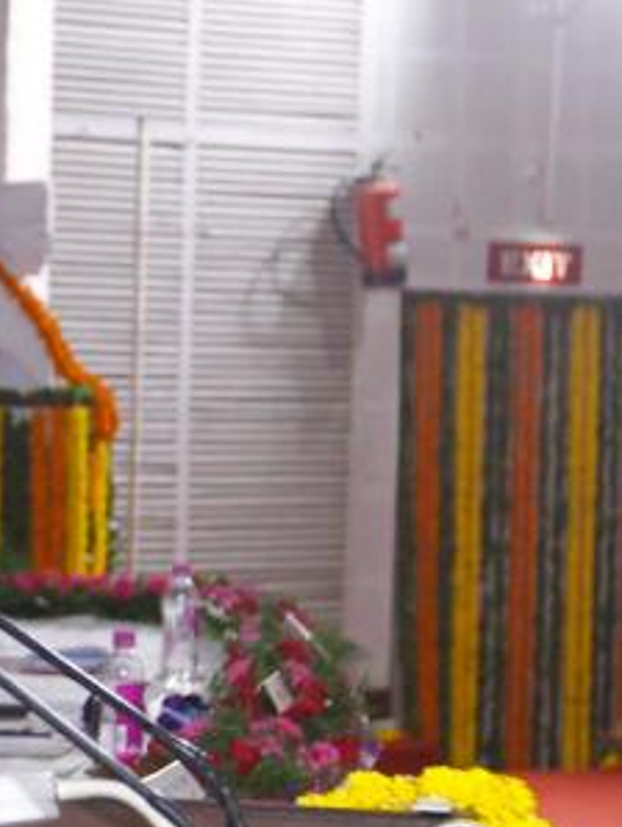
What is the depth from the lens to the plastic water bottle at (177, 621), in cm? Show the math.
Opposite edges: (179, 563), (178, 696)
True size across the line of sight ≈ 28.2 cm
Size in the image = √((179 - 178)² + (696 - 563)²) = 133 px
Focal length ≈ 4400 px
Depth = focal length · true size / size in the image = 4400 · 28.2 / 133 = 932.9 cm
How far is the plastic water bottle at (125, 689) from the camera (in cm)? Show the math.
Opposite edges: (125, 628), (124, 764)
True size across the line of sight ≈ 26.4 cm
Size in the image = √((125 - 124)² + (764 - 628)²) = 136 px
Depth = focal length · true size / size in the image = 4400 · 26.4 / 136 = 854.1 cm
